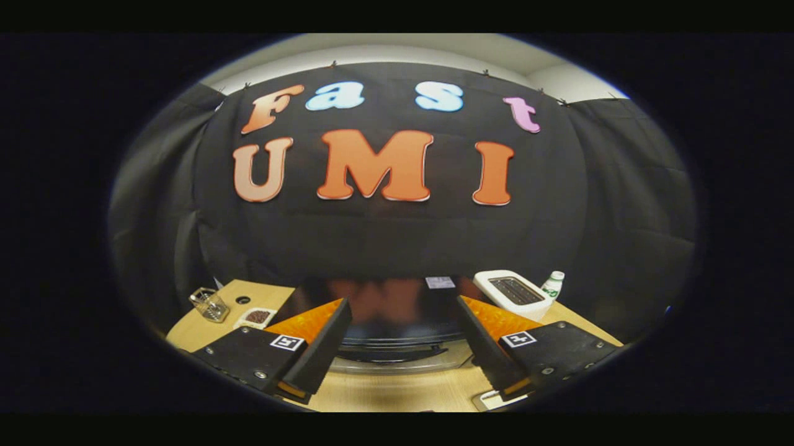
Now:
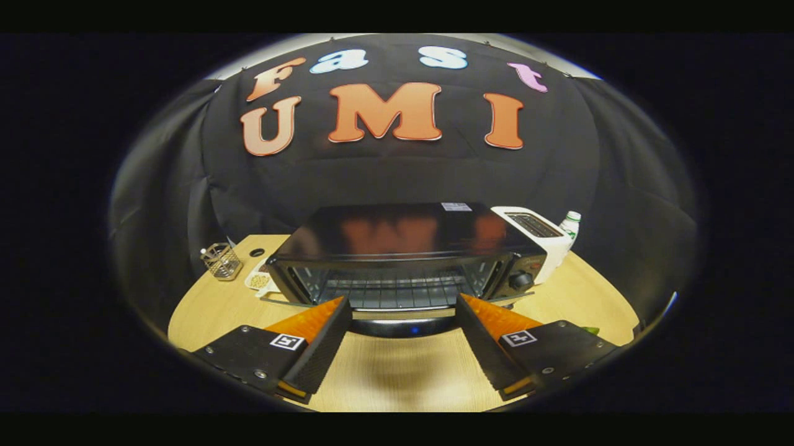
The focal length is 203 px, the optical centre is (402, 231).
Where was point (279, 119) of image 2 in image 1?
[270, 162]
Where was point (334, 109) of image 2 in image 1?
[324, 160]
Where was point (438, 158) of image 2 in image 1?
[424, 219]
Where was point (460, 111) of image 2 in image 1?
[449, 169]
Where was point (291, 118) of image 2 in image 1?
[282, 164]
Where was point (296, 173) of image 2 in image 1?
[284, 224]
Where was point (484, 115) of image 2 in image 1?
[474, 168]
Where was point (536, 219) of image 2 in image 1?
[519, 282]
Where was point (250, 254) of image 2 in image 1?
[237, 300]
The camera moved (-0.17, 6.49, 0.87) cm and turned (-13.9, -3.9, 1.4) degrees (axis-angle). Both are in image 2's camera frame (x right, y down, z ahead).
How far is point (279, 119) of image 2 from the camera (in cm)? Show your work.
Same point in image 1: (270, 162)
Lens distortion: too large to triangulate
Depth by eye ≈ 51.1 cm
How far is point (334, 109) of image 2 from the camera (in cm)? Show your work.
Same point in image 1: (324, 160)
Lens distortion: too large to triangulate
Depth by eye ≈ 51.1 cm
